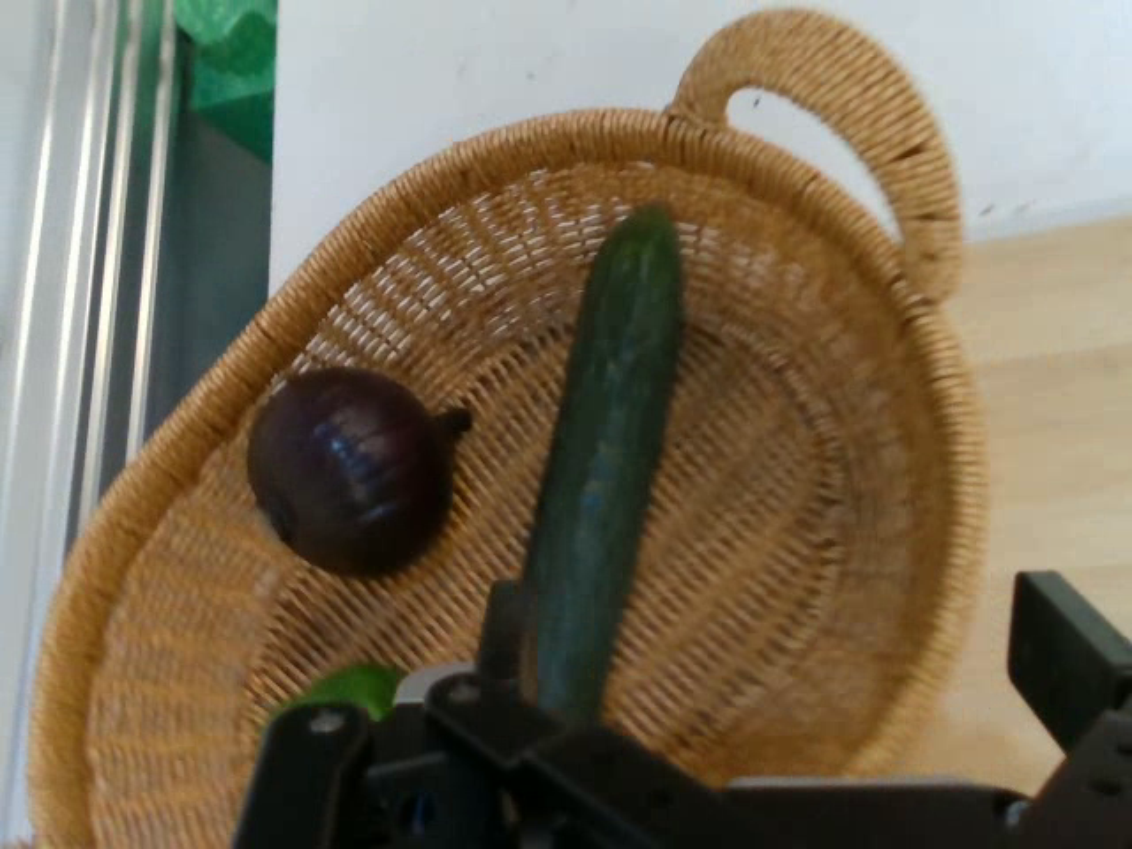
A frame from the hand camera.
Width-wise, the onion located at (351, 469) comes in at 7.5 centimeters.
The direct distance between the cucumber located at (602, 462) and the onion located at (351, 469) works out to 8.7 centimeters.
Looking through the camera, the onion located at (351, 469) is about 37.1 centimeters away.
